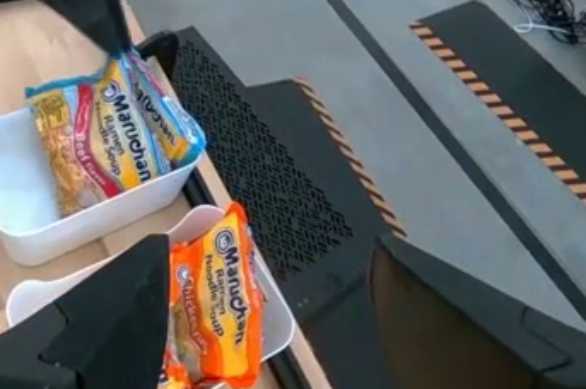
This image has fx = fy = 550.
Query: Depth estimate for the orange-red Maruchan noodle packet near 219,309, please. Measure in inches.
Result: ~17.1 inches
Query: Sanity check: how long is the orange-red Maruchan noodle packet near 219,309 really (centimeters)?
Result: ~11.9 centimeters
